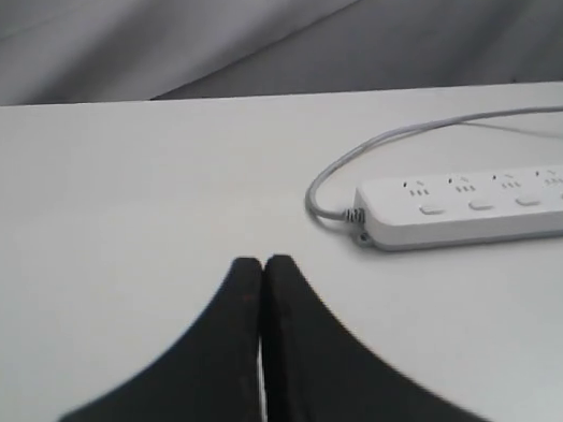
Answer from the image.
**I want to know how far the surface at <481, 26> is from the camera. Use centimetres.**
That's 101.7cm.

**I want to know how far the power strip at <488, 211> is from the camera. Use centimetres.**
That's 43.1cm.

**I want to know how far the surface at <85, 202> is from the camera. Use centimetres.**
That's 48.3cm.

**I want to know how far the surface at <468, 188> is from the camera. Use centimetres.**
That's 44.4cm.

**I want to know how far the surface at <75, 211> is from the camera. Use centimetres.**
That's 47.2cm.

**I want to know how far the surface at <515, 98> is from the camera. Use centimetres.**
That's 71.2cm.

